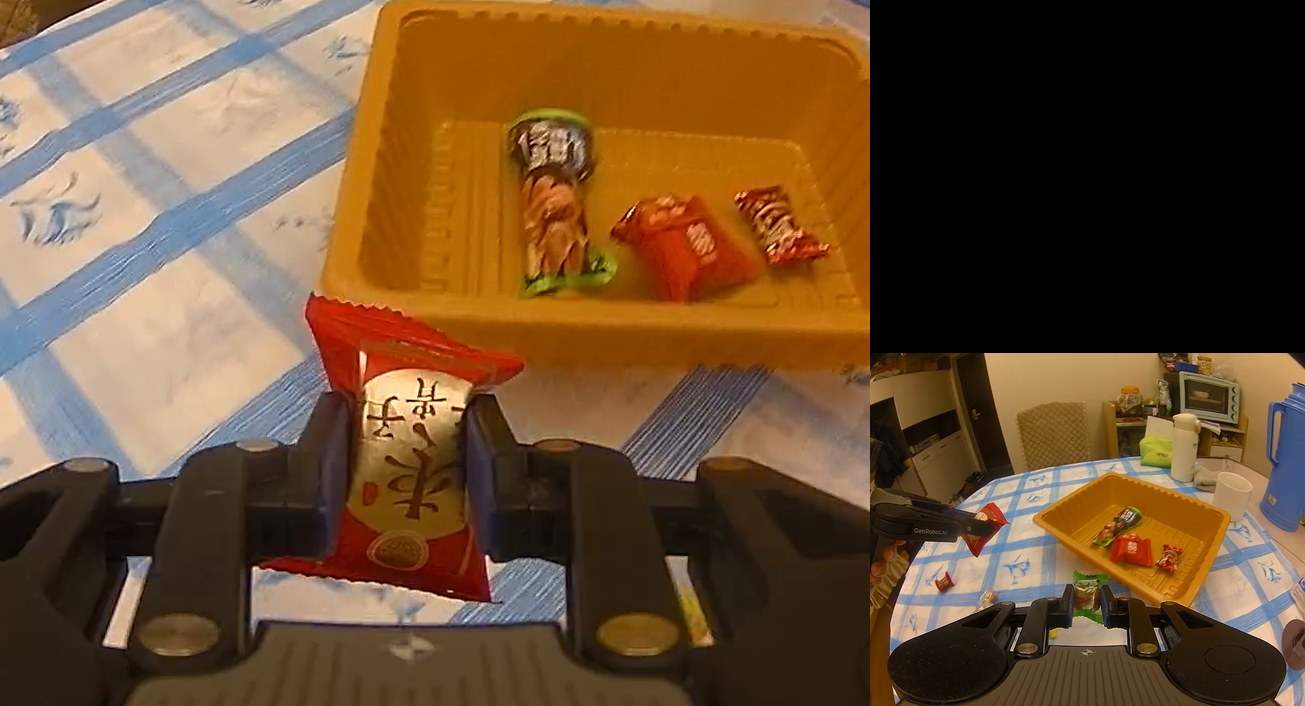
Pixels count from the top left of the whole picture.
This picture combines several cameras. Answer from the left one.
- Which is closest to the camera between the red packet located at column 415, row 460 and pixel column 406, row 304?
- the red packet located at column 415, row 460
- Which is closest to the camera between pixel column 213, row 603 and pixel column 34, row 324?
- pixel column 213, row 603
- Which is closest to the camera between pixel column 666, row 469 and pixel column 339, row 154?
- pixel column 666, row 469
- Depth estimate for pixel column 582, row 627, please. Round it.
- 7 cm
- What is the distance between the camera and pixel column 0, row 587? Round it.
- 6 cm
